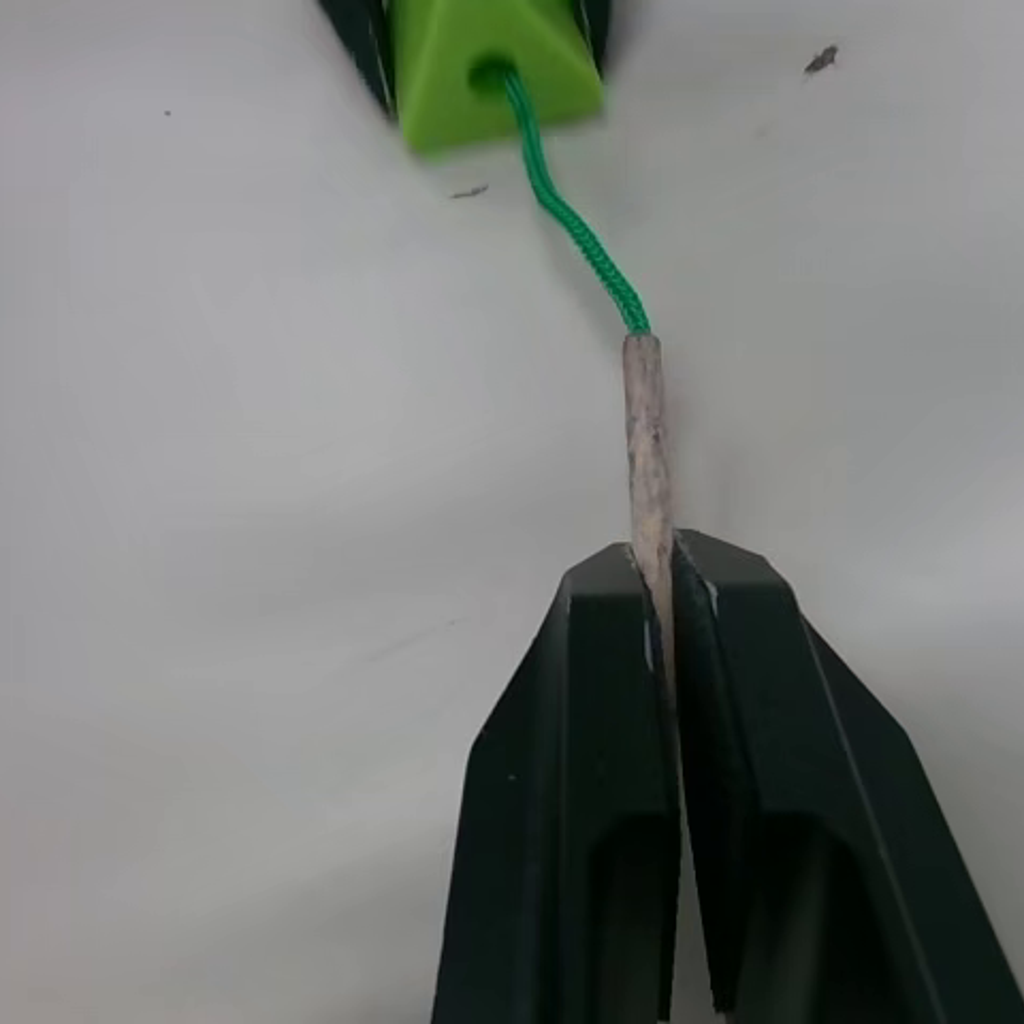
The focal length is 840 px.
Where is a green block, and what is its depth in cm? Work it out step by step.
Pixel: (453, 43)
Opposite edges: (396, 77), (592, 61)
Size in the image = √((592 − 396)² + (77 − 61)²) = 197 px
Physical size ≈ 2.9 cm
Distance from the camera = focal length × physical size / size in the image = 840 × 2.9 / 197 = 12.4 cm
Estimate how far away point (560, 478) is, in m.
0.10
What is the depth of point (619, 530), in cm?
10.0
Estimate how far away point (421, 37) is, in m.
0.12
